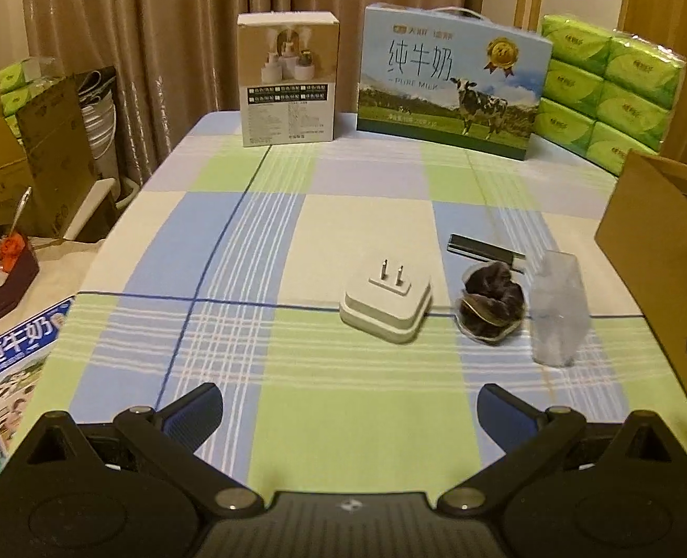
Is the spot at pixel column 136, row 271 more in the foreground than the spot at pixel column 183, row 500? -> no
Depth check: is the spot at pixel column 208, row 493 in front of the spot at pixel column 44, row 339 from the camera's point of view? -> yes
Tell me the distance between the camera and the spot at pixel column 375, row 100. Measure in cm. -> 54.3 cm
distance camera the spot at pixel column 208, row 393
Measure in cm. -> 12.9 cm
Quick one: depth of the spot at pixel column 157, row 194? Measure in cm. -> 43.1 cm
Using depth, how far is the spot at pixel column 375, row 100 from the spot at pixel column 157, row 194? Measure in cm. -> 33.7 cm
